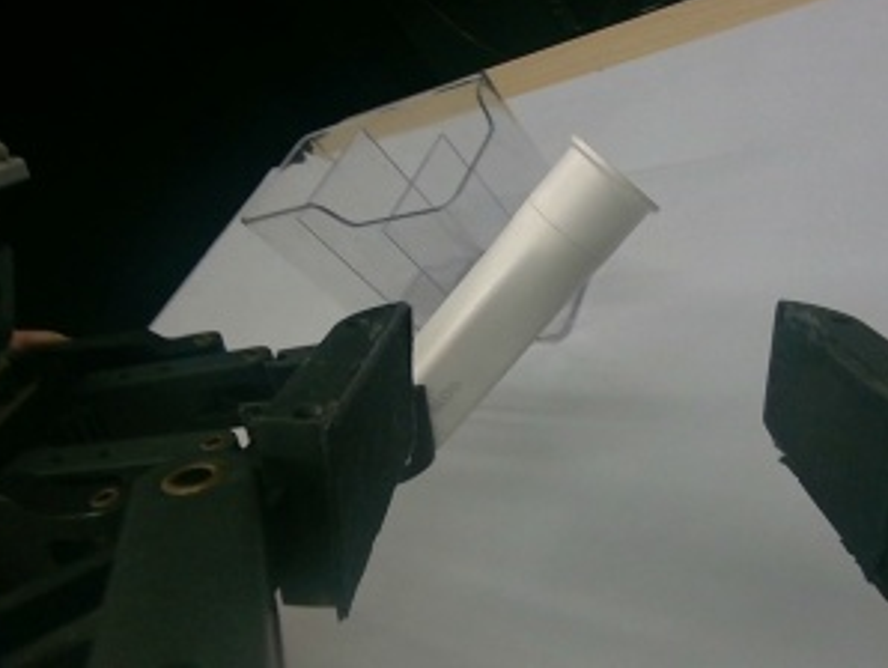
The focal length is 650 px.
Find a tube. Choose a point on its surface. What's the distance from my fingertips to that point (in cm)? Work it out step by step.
Where the fingertips would meet: pixel (586, 347), depth ≈ 11.2 cm
Tube: pixel (522, 284), depth ≈ 15.2 cm
Forward = object depth − fingertip depth = 15.2 − 11.2 = 4.0 cm
Right of the fingertips ≈ -1.2 cm
Down from the fingertips ≈ -1.2 cm
Distance = √(forward² + right² + down²) = √(4.0² + (-1.2)² + (-1.2)²) = 4.3 cm
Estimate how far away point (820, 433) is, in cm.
8.5
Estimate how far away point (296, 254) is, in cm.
30.7
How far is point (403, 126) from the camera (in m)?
0.296
